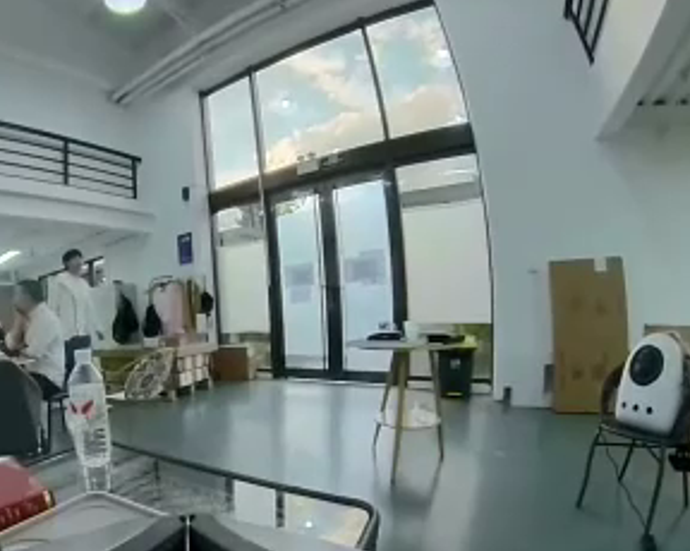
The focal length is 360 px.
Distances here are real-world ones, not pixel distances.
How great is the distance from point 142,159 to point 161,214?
99.4cm

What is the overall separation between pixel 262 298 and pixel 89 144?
3108mm

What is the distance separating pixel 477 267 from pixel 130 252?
14.672 ft

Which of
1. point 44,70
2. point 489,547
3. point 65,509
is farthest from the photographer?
point 44,70

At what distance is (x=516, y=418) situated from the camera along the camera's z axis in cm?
294.3

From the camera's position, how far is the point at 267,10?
4.026 meters

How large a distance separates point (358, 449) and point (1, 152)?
4.720 metres

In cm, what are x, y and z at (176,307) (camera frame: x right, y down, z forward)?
(-206.4, 37.1, 418.7)

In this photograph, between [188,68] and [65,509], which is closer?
[65,509]

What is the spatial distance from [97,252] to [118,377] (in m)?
2.660

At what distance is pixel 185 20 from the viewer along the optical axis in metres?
4.020

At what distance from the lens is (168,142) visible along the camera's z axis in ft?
15.199

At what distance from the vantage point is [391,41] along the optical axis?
4.210 meters

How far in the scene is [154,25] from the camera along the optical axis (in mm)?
4202

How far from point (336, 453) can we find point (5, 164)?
4.405m

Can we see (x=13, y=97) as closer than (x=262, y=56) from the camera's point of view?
Yes

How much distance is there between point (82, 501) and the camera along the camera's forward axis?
33.5cm

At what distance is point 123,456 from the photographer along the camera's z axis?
0.562 meters

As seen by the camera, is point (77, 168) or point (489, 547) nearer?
point (489, 547)

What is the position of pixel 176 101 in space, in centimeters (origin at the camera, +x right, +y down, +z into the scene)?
(-216.7, -257.2, 464.4)

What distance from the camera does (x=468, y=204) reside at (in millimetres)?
3965

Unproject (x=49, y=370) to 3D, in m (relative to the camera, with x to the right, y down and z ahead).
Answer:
(-1.902, 0.594, 1.776)

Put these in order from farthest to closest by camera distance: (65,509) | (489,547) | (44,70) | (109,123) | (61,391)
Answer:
(109,123)
(44,70)
(61,391)
(489,547)
(65,509)
